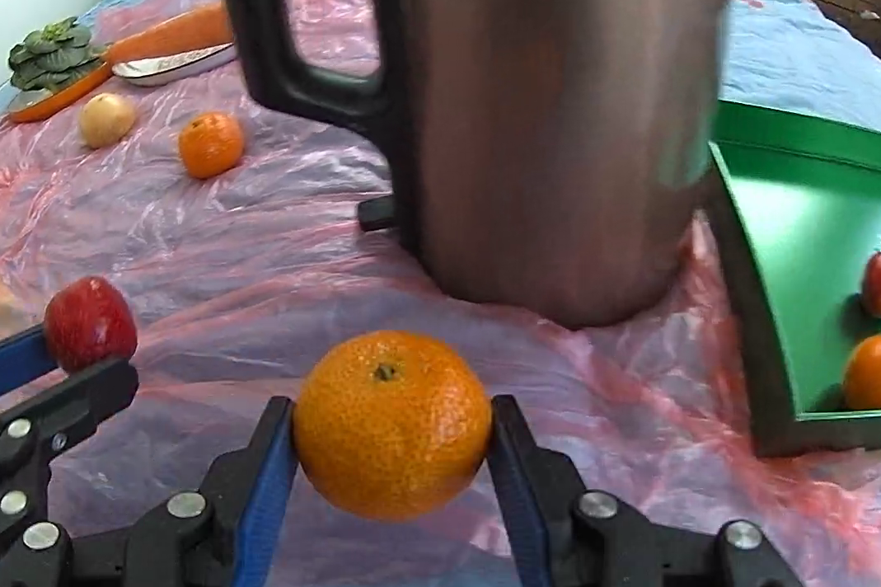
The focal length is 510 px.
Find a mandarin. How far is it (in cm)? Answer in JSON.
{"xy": [392, 424], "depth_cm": 9.8}
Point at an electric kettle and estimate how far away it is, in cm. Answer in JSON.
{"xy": [530, 54], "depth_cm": 13.7}
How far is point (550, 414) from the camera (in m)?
0.174
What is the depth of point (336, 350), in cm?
11.6
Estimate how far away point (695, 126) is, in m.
0.152
